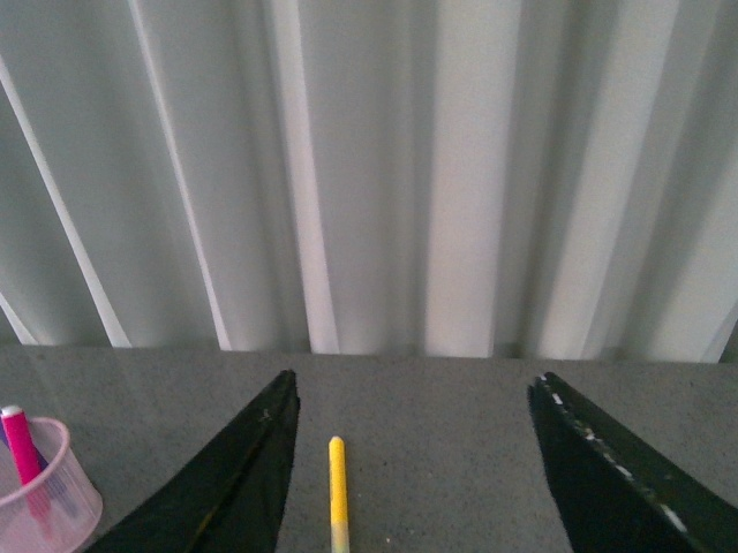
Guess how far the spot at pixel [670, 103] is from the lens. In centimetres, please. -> 44.9 cm
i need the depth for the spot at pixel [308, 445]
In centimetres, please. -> 49.5 cm
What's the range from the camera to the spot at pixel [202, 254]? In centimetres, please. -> 55.2 cm
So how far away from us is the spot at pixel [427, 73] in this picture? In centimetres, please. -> 45.9 cm
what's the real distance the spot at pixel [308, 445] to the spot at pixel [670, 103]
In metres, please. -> 0.510 m
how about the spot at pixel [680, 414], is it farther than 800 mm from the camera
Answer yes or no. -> no
